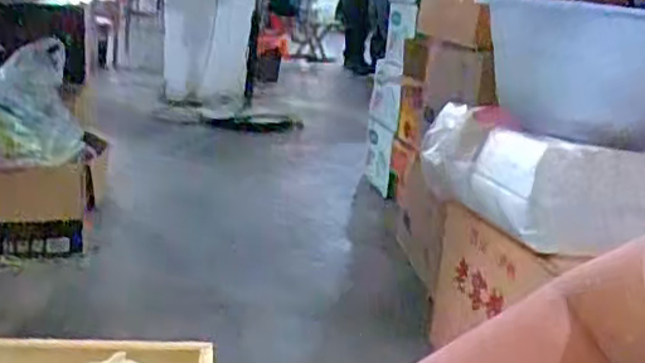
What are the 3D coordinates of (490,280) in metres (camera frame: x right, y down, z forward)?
(0.283, 0.166, 1.283)

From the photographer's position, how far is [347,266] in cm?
154.4

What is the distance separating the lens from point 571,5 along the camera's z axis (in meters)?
0.973

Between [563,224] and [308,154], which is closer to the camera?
[563,224]

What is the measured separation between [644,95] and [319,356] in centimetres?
91.3

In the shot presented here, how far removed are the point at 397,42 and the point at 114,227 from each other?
0.954 metres

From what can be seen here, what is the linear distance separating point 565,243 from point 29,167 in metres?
1.082

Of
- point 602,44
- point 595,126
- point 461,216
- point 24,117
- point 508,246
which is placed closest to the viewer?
point 602,44

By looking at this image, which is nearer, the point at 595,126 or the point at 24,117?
the point at 595,126

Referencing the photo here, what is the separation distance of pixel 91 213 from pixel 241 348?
449mm

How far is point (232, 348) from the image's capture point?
1.608 m

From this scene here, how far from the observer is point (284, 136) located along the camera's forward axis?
259.9 centimetres

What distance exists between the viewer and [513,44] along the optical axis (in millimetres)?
1052

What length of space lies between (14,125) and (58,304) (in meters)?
0.400

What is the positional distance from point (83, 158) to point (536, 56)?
1026mm

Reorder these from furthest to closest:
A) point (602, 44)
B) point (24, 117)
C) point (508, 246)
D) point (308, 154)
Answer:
point (308, 154) > point (24, 117) > point (508, 246) > point (602, 44)

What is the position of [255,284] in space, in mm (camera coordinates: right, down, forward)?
(-140, 214, 1593)

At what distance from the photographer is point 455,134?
127.4cm

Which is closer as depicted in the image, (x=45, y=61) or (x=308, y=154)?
(x=45, y=61)

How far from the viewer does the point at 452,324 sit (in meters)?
1.455

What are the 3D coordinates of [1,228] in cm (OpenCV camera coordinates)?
(-66.4, 9.8, 159.2)

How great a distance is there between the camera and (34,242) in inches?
64.38

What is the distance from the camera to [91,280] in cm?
170.9
